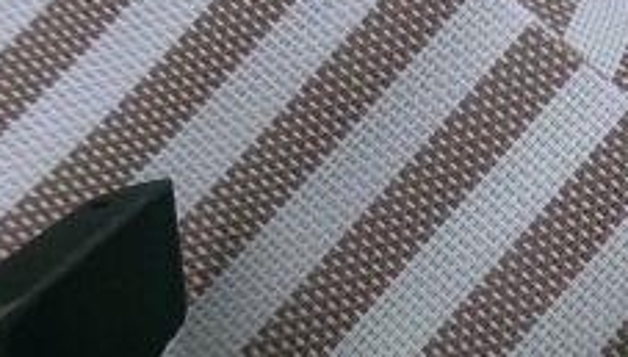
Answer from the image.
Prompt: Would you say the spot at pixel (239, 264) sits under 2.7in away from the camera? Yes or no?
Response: no

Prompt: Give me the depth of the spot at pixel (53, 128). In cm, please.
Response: 12.1cm

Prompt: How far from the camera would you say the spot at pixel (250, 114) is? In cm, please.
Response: 12.0cm

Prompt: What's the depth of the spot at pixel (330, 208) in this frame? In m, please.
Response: 0.114m

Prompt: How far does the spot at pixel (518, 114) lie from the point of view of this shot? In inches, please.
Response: 4.6in

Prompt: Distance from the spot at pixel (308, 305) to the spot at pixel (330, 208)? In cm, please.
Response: 1.8cm

